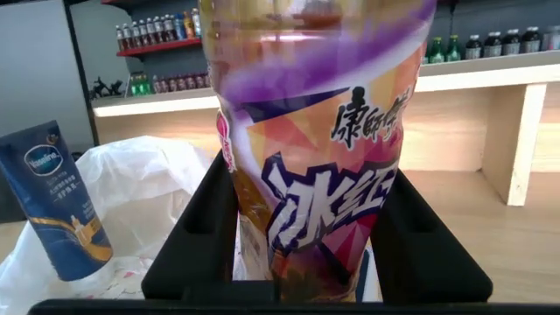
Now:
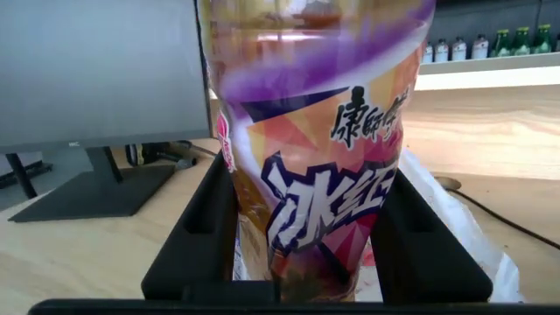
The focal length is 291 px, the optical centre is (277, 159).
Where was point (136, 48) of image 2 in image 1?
[42, 79]
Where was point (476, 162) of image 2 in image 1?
hidden
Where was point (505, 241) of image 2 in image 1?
hidden
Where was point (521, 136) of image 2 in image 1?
hidden
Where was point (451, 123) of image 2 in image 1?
hidden
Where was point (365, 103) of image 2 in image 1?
on the gripper
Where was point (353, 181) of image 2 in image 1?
on the gripper
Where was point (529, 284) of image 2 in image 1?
hidden
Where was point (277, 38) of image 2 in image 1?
moved
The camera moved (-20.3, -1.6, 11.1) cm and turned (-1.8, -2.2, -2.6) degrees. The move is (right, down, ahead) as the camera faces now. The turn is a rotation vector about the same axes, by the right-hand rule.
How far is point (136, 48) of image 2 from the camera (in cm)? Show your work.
In image 1: (42, 79)
Lens distortion: small
Without the rotation = (42, 79) rotated by (1.8, 2.2, 2.6) degrees = (62, 61)
Parallax in x = 62 - 136 = -74 px
Pixels from centre = 62 - 277 = -215 px
Depth = (focal length * move right - pixels from centre * move ahead) / parallax = (291 * (-20.3) - (-215) * 11.1) / (-74) = (-5907.3 - (-2386.5)) / (-74) = -3520.8 / (-74) = 47.6 cm
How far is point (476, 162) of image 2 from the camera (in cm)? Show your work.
In image 1: hidden, so can't triangulate
Depth by eye: about 43.5 cm
